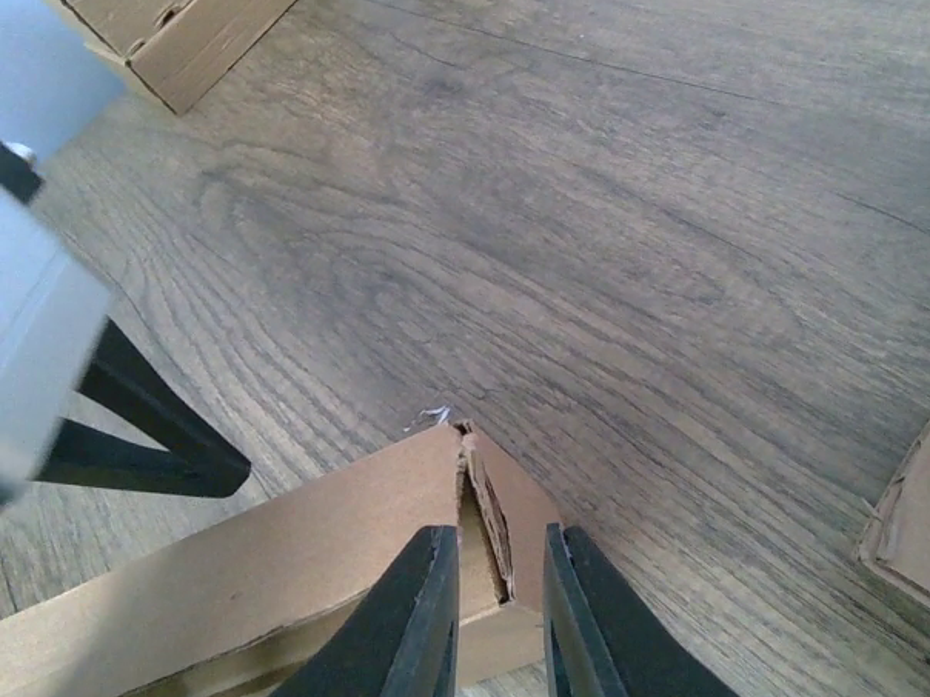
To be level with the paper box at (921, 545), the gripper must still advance 2.3 inches.
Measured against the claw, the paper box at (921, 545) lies right.
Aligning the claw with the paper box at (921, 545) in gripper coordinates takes 4.7 inches to the right and 2.0 inches down.
